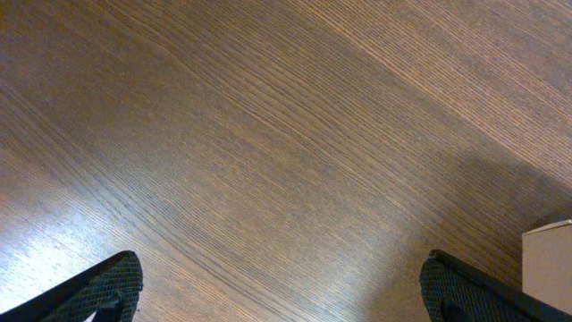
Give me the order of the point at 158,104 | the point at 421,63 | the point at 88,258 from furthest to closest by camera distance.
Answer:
the point at 88,258
the point at 158,104
the point at 421,63

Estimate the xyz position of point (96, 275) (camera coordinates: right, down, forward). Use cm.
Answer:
(-4.9, 2.9, 7.4)

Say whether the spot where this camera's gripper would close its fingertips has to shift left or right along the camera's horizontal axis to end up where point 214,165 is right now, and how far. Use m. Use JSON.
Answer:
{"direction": "left", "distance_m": 0.073}

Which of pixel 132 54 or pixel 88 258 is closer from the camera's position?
pixel 132 54

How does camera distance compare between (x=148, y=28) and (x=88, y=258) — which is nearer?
(x=148, y=28)

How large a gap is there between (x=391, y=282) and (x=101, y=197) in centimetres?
31.4

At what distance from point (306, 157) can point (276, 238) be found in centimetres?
8.7

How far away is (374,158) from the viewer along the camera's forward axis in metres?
0.281

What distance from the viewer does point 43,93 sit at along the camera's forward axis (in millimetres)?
297

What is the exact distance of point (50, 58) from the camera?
0.293 m

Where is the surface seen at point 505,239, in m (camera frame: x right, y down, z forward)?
(0.213, 0.075, 0.280)

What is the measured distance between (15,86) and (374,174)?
37.9 centimetres

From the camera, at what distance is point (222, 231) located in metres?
0.299

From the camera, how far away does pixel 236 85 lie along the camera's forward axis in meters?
0.283

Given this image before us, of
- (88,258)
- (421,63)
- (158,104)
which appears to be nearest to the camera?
(421,63)

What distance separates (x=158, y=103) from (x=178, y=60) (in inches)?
1.85

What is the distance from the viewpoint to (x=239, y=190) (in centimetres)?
29.3

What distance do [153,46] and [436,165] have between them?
0.985ft

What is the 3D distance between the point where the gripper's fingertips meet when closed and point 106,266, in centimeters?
5.2

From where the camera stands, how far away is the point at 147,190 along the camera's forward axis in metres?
0.300

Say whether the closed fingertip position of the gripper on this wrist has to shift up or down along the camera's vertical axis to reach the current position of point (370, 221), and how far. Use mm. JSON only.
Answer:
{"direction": "down", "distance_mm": 25}

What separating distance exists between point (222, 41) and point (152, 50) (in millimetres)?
72

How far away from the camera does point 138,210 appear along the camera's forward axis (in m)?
0.303

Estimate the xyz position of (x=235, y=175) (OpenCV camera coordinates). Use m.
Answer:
(-0.052, 0.014, 0.292)

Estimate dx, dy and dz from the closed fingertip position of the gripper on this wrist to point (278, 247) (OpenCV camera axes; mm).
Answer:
(-8, 53, 201)

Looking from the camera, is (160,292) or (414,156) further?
(160,292)

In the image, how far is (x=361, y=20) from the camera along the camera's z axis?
26.9 centimetres
